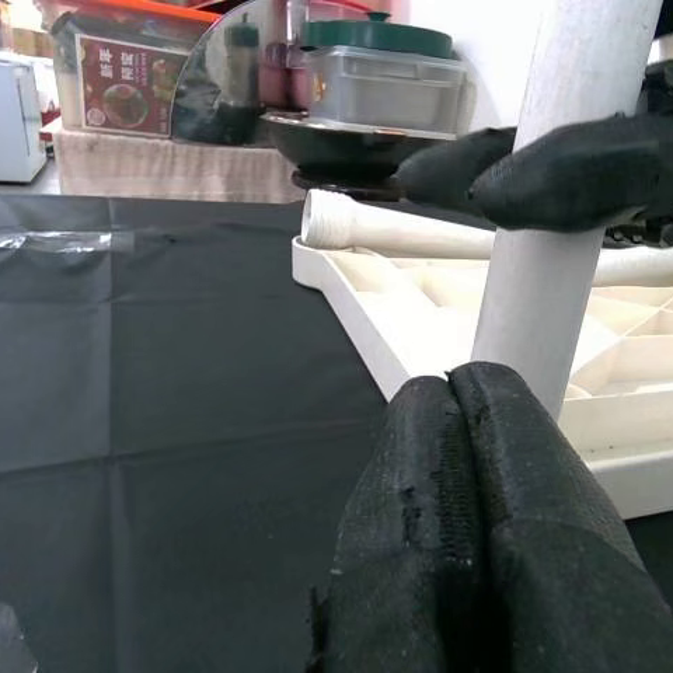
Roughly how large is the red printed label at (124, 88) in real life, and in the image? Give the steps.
Real size ≈ 15.9 cm
Edges: (118, 130), (132, 44)
Apparent size = √((132 - 118)² + (130 - 44)²) = 87 px
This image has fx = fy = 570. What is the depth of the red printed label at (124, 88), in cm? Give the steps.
Depth = focal length · real size / apparent size = 570 · 15.9 / 87 = 104.2 cm
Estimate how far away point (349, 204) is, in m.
0.476
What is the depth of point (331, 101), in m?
1.023
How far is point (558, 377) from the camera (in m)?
0.206
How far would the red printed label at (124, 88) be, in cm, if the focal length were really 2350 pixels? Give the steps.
Depth = focal length · real size / apparent size = 2350 · 15.9 / 87 = 429.5 cm
